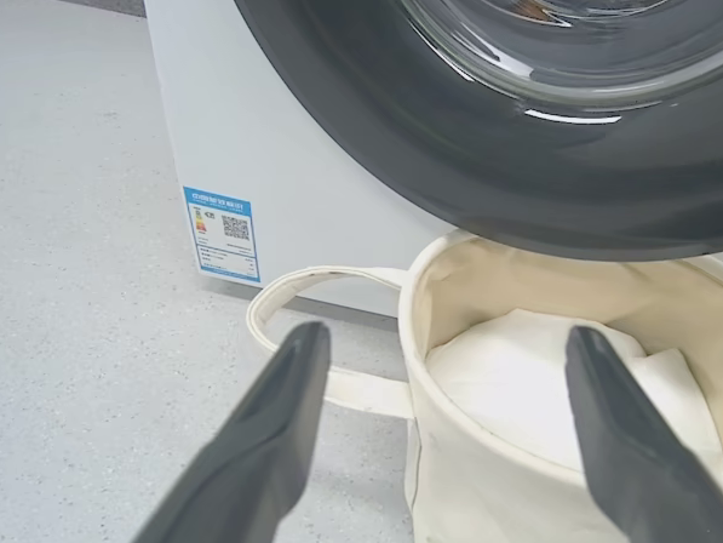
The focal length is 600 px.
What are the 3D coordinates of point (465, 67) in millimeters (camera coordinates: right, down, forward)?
(75, -149, 428)

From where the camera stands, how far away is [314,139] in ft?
1.703

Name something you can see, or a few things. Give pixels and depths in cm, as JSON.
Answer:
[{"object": "washing machine door", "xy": [638, 183], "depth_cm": 40.2}, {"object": "white washing machine", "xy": [228, 133], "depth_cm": 54.6}, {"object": "blue label", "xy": [224, 234], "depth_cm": 64.3}, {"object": "off-white basket", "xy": [481, 535], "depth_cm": 38.9}]

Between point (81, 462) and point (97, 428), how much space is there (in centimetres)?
3.5

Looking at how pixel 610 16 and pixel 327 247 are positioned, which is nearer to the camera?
pixel 610 16

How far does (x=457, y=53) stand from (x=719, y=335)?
1.031 ft

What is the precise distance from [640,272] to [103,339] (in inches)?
21.50

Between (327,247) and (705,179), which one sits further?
(327,247)

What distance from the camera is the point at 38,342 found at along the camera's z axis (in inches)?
26.44

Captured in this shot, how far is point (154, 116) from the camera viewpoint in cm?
102.1

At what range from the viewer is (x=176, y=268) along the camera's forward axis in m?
0.758

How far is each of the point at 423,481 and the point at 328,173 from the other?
27.6cm

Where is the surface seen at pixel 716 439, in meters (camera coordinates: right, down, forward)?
(0.286, 0.137, 0.441)

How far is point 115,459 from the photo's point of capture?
0.568 m

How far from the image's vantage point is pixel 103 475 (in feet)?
1.823

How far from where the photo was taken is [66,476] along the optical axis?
556 millimetres

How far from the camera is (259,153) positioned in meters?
0.549
